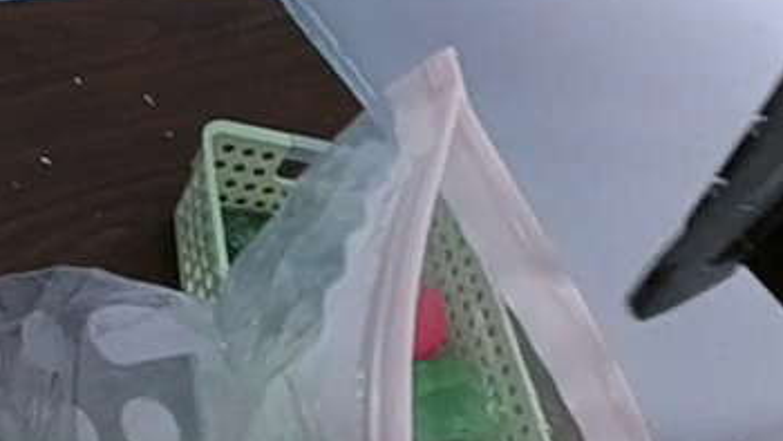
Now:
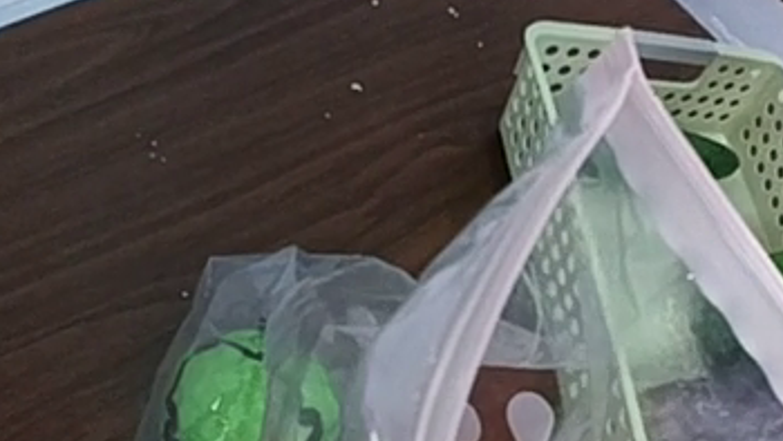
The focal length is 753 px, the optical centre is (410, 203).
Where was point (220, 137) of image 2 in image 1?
out of view
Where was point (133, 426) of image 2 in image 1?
out of view
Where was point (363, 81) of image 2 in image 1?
[53, 156]
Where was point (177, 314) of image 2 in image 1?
out of view
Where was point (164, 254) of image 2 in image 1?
out of view
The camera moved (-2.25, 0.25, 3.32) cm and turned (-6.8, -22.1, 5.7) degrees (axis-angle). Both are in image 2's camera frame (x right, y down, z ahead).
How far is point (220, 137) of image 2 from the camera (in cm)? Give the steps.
Match in image 1: out of view, so can't triangulate
Estimated depth ≈ 44.1 cm
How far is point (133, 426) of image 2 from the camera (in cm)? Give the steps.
Match in image 1: out of view, so can't triangulate
Estimated depth ≈ 33.7 cm
